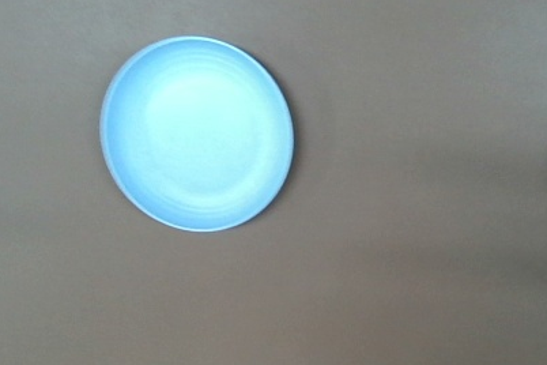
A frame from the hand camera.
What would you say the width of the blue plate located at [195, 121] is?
20.0 cm
